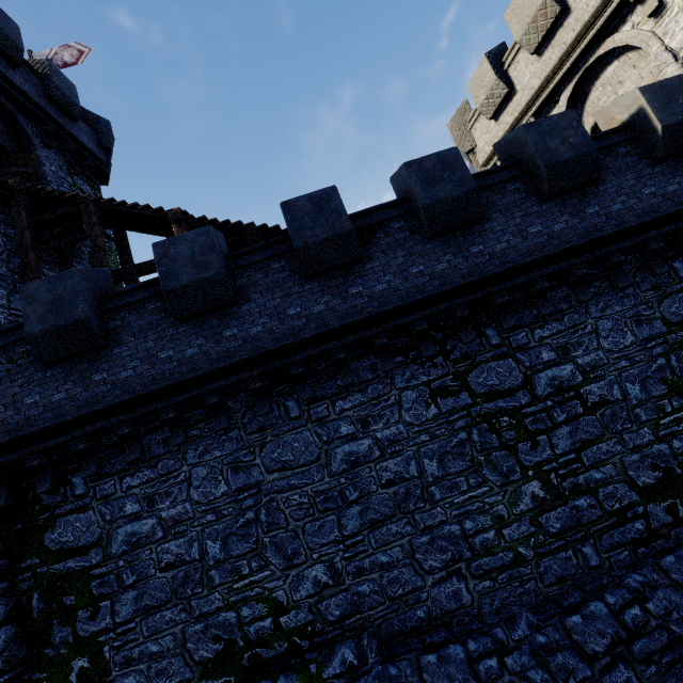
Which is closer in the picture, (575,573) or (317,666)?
(317,666)

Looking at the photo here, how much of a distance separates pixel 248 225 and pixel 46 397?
21.1 feet

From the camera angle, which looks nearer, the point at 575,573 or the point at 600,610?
the point at 600,610

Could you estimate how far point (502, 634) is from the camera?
22.0 feet

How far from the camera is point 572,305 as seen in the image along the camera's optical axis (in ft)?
27.0

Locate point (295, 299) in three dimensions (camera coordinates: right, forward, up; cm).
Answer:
(-106, 783, 97)

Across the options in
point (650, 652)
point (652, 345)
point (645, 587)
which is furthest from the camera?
point (652, 345)

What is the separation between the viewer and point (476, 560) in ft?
23.6

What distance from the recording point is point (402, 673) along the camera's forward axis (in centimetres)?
642

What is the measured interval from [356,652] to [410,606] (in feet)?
4.35

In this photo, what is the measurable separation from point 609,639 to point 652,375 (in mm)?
5462

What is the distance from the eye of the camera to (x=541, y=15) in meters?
10.8

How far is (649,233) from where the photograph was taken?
8141mm

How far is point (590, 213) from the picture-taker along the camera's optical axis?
320 inches

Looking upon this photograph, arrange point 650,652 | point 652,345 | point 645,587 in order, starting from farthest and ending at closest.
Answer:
point 652,345 → point 645,587 → point 650,652

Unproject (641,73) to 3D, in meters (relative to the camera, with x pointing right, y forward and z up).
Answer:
(8.65, 9.83, 7.72)

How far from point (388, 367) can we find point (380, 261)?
2467 mm

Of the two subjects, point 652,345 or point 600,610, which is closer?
point 600,610

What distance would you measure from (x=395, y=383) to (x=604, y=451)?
4827 millimetres

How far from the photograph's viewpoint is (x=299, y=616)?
7.04 m

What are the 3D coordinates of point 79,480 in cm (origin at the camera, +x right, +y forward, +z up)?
(-583, 761, -310)

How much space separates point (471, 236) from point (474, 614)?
8151mm

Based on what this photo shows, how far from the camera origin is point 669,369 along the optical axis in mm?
7906
